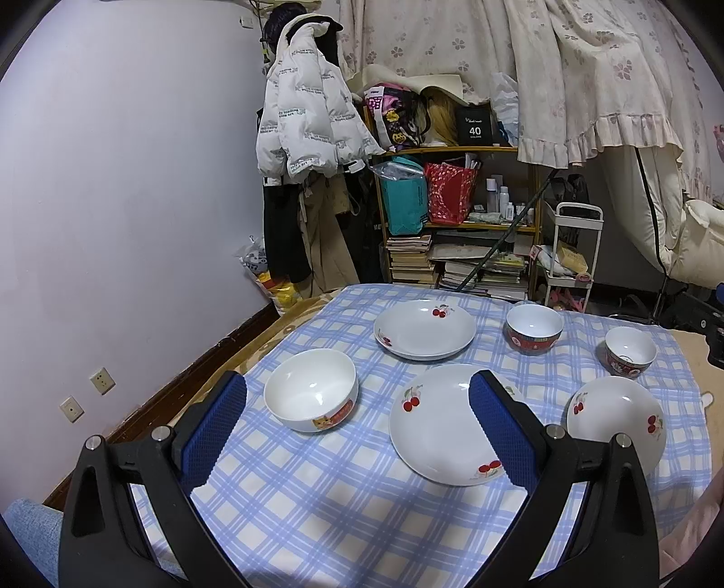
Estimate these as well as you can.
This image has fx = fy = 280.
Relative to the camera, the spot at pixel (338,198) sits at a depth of 1.19 metres.
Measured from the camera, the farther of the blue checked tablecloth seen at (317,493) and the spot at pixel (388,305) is the spot at pixel (388,305).
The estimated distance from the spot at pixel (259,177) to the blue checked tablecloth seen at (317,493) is 1.37 metres.
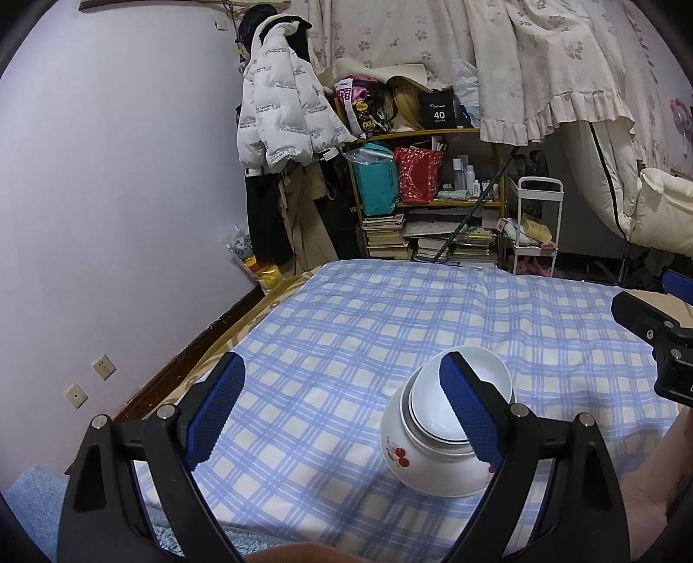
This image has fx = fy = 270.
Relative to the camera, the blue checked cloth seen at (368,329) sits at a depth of 0.48 metres.
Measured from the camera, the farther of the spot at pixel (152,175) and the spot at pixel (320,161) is the spot at pixel (320,161).
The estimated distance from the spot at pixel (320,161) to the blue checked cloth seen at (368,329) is 1.01 metres.
